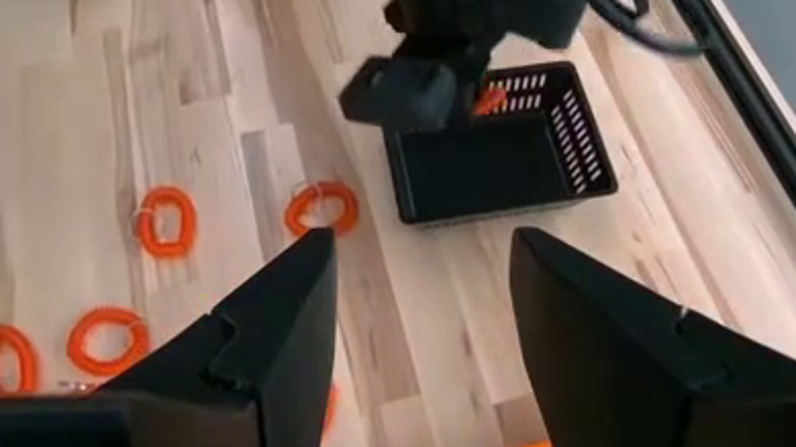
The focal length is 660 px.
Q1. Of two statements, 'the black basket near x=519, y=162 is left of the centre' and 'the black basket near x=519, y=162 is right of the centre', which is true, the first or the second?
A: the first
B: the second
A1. B

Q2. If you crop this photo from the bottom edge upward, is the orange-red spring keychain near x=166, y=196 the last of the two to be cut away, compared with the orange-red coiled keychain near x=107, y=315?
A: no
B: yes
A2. B

